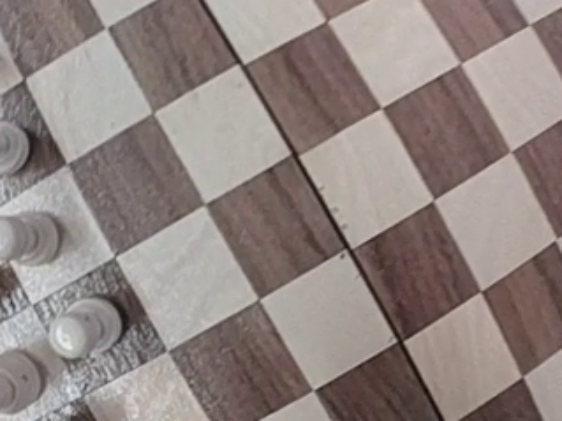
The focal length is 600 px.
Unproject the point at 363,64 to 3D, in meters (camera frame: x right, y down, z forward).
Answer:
(0.025, -0.043, 0.173)

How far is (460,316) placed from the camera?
0.17 m

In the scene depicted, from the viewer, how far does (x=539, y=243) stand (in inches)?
6.81

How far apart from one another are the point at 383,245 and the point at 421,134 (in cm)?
3.4

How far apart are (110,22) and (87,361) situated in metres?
0.10

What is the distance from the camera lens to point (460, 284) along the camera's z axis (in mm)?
171

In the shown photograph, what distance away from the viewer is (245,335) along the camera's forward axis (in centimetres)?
16.7

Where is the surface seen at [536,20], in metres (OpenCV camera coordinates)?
(0.083, -0.061, 0.177)

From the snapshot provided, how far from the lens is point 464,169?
173mm

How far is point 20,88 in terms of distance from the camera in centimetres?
16.8

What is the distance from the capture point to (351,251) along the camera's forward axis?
0.17 m

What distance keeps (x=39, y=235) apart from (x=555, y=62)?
165 millimetres

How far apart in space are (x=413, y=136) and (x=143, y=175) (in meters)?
0.08

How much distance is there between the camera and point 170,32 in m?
0.17

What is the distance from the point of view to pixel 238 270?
16.8cm

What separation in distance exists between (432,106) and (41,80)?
117 millimetres

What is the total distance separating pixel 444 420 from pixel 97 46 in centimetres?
15.2

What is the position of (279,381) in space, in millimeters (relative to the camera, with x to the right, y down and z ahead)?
(0, 48, 167)
